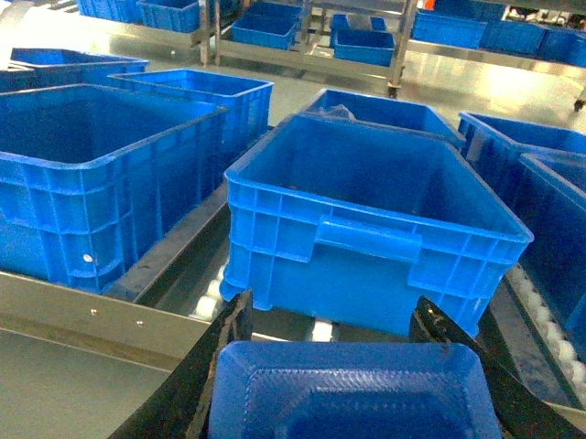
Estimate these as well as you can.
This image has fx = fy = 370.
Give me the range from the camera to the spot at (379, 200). 77.8 cm
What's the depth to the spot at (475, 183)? 50.9 cm
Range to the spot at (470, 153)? 97.4 cm
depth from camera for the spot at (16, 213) 39.1 cm
